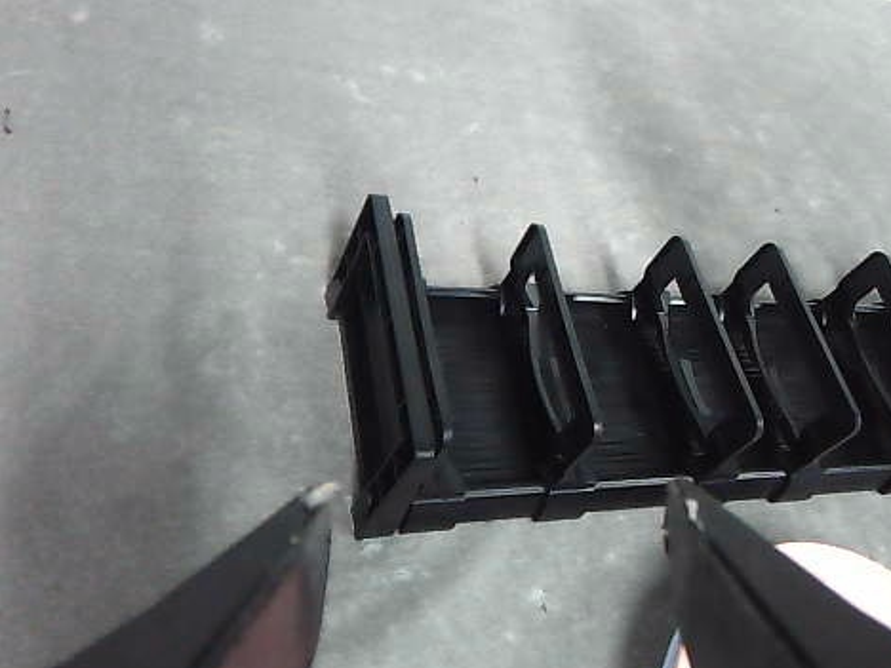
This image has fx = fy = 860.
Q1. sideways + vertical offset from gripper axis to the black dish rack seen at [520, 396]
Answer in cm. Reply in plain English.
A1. The in-plane displacement from the gripper axis to the black dish rack seen at [520, 396] amounts to 0.9 centimetres to the right and 12.1 centimetres down.

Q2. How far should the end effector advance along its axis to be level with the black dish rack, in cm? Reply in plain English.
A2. The approach depth from the fingertips to the black dish rack is about 27.4 centimetres.

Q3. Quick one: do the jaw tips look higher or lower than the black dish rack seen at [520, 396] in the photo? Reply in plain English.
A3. The jaw tips are lower in the photo.

